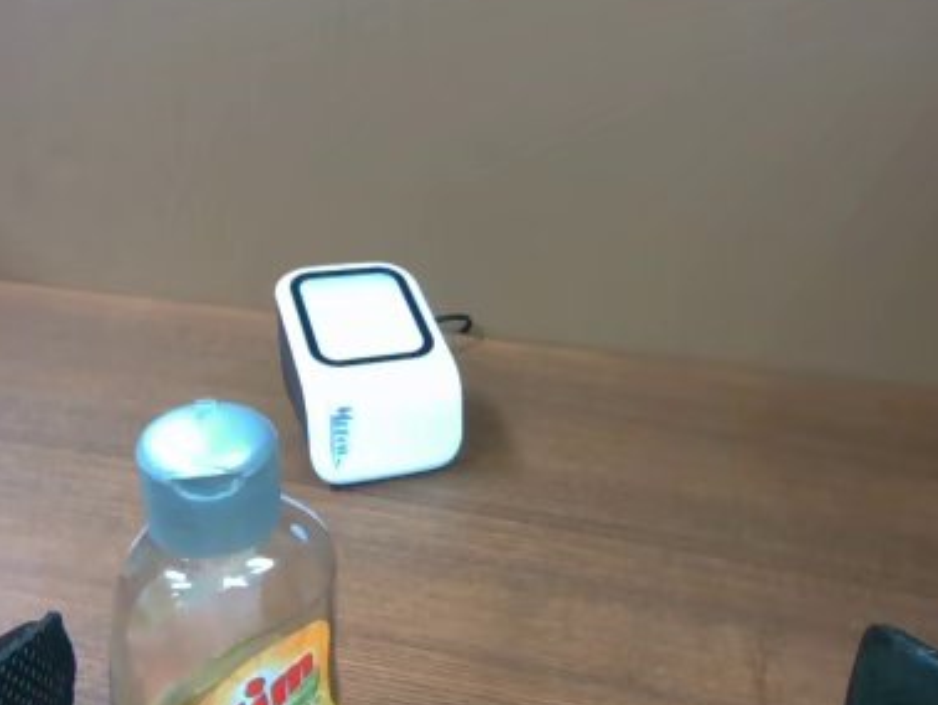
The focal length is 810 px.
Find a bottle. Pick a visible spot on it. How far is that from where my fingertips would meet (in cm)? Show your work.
Where the fingertips would meet: pixel (459, 664), depth ≈ 9.5 cm
Bottle: pixel (224, 666), depth ≈ 18.9 cm
Ahead = object depth − fingertip depth = 18.9 − 9.5 = 9.4 cm
Right of the fingertips ≈ -5.5 cm
Down from the fingertips ≈ 3.5 cm
Straight-line distance = √(ahead² + right² + down²) = √(9.4² + (-5.5)² + 3.5²) = 11.4 cm
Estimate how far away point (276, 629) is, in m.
0.194
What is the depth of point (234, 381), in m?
0.557
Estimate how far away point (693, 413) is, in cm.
54.6
